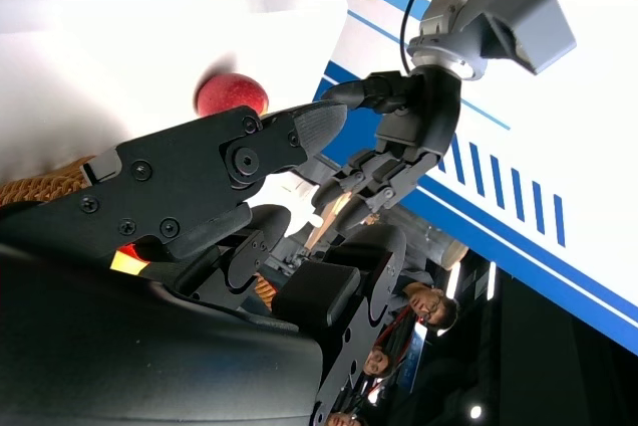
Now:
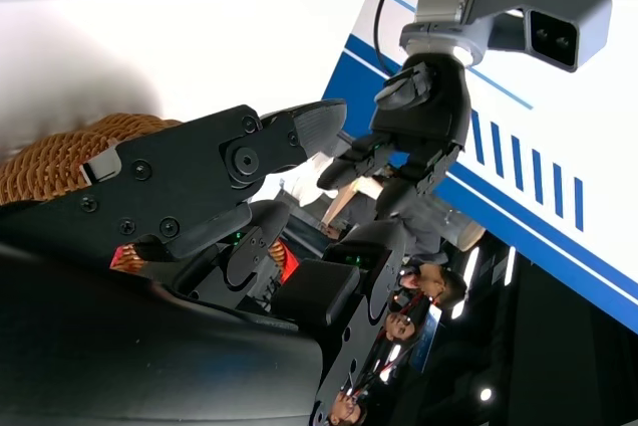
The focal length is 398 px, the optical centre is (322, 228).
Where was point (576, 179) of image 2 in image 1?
[555, 196]
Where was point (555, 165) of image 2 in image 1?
[534, 183]
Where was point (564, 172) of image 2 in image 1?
[543, 189]
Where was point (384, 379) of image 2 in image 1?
[373, 401]
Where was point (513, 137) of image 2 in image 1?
[492, 156]
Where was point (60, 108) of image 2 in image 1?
[27, 151]
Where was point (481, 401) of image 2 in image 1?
[471, 419]
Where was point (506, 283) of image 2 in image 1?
[488, 298]
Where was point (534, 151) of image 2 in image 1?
[513, 170]
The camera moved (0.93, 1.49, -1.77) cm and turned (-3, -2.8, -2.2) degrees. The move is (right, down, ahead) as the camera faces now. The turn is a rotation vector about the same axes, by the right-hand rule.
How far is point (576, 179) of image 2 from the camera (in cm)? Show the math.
Same point in image 1: (555, 196)
Lens distortion: small
Corrected for the turn = (555, 196) rotated by (3, 2.8, 2.2) degrees = (585, 183)
Disparity in x = 585 - 576 = 9 px, too small to triangulate
Estimated depth ≈ 102.2 cm
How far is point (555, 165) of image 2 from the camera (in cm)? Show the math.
Same point in image 1: (534, 183)
Lens distortion: small
Corrected for the turn = (534, 183) rotated by (3, 2.8, 2.2) degrees = (563, 169)
Disparity in x = 563 - 555 = 8 px, too small to triangulate
Estimated depth ≈ 103.1 cm
